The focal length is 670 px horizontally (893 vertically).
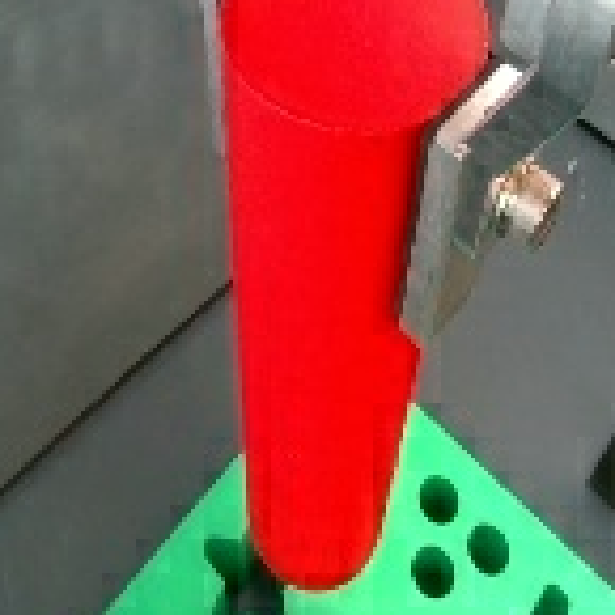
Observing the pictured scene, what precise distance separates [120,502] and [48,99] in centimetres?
19.4

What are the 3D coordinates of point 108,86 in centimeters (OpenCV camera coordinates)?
(-13.1, -10.8, 43.6)

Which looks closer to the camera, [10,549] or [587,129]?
[10,549]

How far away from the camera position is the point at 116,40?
1.440 feet

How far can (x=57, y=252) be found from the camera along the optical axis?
41.9 centimetres

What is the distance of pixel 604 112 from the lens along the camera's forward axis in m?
0.60

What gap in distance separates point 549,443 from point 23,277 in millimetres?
345

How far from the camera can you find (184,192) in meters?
0.47

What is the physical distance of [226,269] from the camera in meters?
0.49

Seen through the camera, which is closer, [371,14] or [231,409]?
[371,14]

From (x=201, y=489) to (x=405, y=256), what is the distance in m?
0.30

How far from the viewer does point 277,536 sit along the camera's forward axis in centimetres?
20.4

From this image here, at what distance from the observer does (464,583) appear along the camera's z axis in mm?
335

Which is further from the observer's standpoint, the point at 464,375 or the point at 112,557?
the point at 464,375

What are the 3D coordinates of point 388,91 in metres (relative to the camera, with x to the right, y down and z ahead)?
(0.014, -0.028, 0.117)

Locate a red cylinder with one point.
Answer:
(328, 260)

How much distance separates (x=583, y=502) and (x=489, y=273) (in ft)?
0.48

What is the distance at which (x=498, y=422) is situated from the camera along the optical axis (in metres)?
0.44
